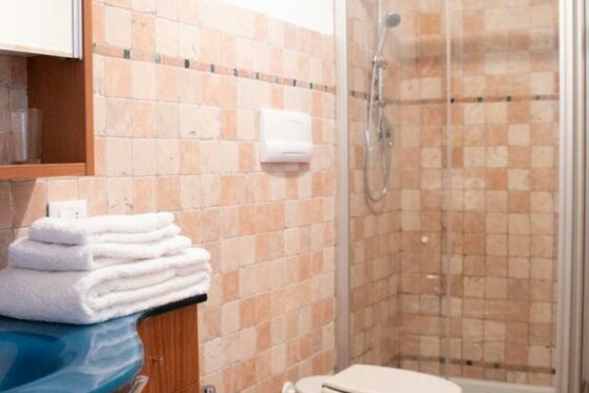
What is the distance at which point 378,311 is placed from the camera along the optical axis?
3.13m

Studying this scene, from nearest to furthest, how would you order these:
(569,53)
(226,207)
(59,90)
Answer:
(59,90) < (226,207) < (569,53)

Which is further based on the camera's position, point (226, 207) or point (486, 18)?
point (486, 18)

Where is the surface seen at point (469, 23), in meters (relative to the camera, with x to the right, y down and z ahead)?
(0.65, -0.64, 2.96)

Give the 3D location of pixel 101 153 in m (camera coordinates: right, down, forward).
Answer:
(-0.45, -0.10, 1.81)

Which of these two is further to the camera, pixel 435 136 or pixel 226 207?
pixel 435 136

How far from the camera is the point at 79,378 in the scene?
1036 mm

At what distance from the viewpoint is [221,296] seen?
2.29 meters

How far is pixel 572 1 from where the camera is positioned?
279 centimetres

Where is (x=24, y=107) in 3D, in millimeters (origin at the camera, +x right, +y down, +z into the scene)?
(-564, -187, 1615)

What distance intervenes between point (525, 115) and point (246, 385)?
4.69 ft

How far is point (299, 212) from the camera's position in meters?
2.74

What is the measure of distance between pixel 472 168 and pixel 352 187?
463mm

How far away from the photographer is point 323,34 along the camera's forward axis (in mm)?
2949

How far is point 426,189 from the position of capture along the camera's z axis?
305 cm

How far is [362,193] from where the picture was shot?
3.07 metres

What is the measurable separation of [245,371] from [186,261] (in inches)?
35.6

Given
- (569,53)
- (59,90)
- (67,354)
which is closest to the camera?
(67,354)

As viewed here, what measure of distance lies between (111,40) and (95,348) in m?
0.87

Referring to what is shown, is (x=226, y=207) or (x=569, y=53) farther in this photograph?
(x=569, y=53)

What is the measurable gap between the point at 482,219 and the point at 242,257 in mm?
1091

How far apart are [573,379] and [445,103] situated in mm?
1106

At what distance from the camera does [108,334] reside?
131 centimetres
